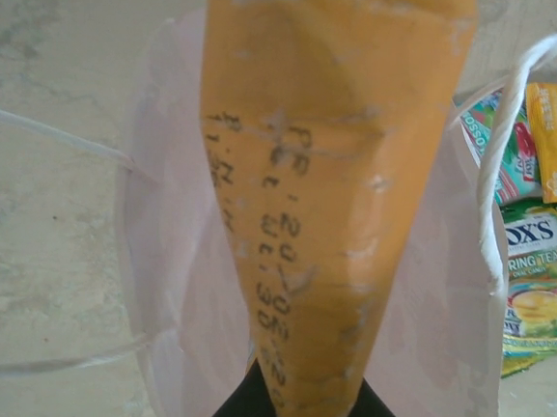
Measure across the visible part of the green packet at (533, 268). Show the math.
Physical size ≈ 16.0 cm
Edge pixels: (517, 203), (555, 352)
Size in pixels = √((555 − 517)² + (352 − 203)²) = 154 px
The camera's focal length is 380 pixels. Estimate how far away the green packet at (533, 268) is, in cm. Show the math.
Depth = focal length × physical size ÷ size in pixels = 380 × 16.0 ÷ 154 = 39.5 cm
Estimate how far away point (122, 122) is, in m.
0.435
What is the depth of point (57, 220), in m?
0.409
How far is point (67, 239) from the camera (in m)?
0.405
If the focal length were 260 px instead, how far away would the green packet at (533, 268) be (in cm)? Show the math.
Depth = focal length × physical size ÷ size in pixels = 260 × 16.0 ÷ 154 = 27.0 cm
